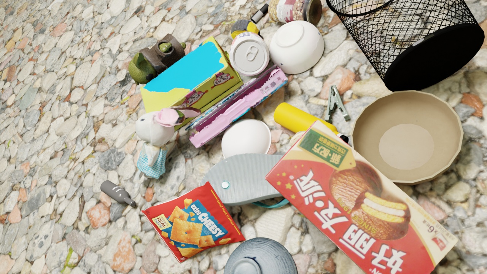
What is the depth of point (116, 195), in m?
0.78
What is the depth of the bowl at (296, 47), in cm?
71.9
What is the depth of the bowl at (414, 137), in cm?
53.9
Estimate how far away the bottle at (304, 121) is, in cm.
63.0
